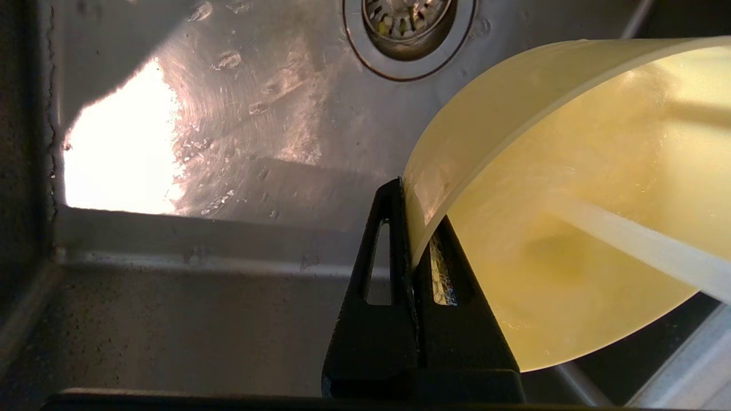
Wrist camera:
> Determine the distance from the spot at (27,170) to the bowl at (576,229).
Roughly 31.9 cm
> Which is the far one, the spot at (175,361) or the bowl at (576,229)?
The spot at (175,361)
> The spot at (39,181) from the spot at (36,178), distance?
Roughly 0.4 cm
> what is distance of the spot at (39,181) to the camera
Roughly 24.8 cm
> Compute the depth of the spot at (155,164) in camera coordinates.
Roughly 27.9 cm
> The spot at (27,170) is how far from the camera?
Roughly 23.2 cm
